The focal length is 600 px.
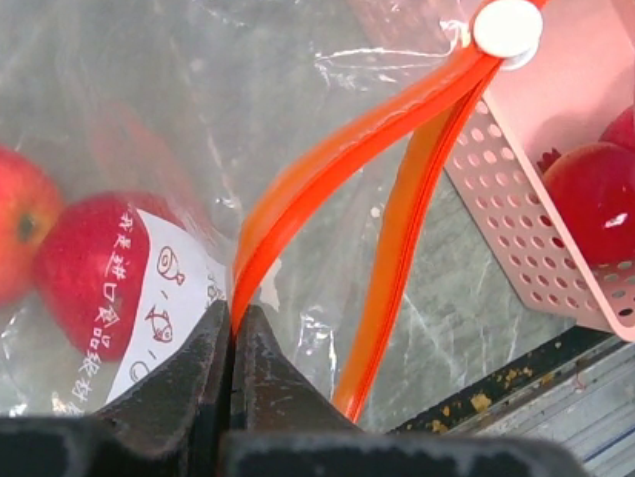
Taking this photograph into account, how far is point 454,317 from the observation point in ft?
1.34

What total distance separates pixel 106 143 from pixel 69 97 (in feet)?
0.10

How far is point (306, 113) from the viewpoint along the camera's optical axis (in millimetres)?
369

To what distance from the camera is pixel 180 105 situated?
0.34 metres

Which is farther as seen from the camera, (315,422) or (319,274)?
(319,274)

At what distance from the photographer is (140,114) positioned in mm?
332

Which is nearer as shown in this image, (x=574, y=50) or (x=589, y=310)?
(x=589, y=310)

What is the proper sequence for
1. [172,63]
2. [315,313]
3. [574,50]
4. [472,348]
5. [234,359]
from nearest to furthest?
[234,359] < [172,63] < [315,313] < [472,348] < [574,50]

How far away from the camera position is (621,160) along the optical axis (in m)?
0.38

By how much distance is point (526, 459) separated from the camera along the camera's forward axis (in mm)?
34

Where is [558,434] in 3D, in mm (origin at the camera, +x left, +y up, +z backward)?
(-172, -140, -443)

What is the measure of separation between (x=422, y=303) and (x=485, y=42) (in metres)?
0.27

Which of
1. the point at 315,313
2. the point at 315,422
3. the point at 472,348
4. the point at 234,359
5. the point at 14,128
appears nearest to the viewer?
the point at 315,422

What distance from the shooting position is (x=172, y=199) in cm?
33.3

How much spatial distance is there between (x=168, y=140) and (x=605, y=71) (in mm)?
324

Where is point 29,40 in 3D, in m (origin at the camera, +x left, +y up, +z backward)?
(0.154, 0.106, -0.310)

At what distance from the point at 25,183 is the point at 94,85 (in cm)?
8.2

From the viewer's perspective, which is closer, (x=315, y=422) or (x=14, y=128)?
(x=315, y=422)

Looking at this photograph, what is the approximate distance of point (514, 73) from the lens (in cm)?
42.6

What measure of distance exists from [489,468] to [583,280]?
1.127ft

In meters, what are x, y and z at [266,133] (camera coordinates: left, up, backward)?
(0.031, 0.063, -0.360)

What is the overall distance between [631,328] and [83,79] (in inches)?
13.34

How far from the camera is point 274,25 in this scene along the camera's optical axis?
36.3 centimetres
